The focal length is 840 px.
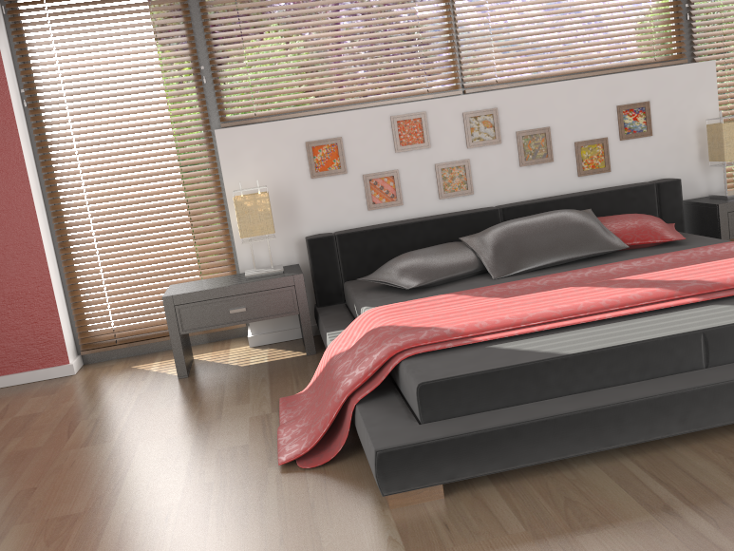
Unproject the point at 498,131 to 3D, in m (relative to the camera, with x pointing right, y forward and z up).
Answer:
(0.74, 4.73, 0.81)

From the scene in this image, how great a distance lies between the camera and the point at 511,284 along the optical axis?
3568mm

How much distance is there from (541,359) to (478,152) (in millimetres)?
2407

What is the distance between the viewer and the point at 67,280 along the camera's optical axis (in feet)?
15.8

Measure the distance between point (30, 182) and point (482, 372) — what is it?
3.07 m

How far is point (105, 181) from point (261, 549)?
3032 mm

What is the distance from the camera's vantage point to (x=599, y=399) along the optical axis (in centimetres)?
246

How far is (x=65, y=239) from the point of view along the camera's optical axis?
4.78m

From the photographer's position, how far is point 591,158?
4834 millimetres

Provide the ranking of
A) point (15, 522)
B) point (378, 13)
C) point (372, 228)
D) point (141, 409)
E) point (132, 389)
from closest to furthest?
point (15, 522) → point (141, 409) → point (132, 389) → point (372, 228) → point (378, 13)

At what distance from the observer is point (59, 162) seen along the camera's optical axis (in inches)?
186

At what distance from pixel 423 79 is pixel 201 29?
1.28m

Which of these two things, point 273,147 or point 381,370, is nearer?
point 381,370

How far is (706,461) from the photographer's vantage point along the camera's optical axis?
2.37m

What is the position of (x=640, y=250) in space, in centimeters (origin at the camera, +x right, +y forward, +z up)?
(136, 413, 12)

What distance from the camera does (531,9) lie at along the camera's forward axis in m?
4.94

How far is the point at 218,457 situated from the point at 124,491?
13.6 inches

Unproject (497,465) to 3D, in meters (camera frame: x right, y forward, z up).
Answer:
(0.37, 2.39, -0.54)

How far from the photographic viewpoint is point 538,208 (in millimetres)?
4643

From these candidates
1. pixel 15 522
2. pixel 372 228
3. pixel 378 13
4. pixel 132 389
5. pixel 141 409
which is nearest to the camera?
pixel 15 522

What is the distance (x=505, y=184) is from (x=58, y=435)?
106 inches

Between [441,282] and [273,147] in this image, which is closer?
[441,282]

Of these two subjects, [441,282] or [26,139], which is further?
[26,139]
